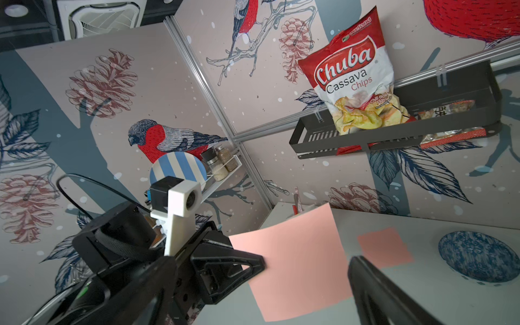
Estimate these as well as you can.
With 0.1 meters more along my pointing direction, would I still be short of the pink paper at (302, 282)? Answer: No
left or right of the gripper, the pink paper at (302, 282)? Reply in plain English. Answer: Compared with the jaws, the pink paper at (302, 282) is off to the right.
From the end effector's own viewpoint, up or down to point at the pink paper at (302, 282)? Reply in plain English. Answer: Going by the hand-eye camera, the hand must shift toward the pink paper at (302, 282) down.
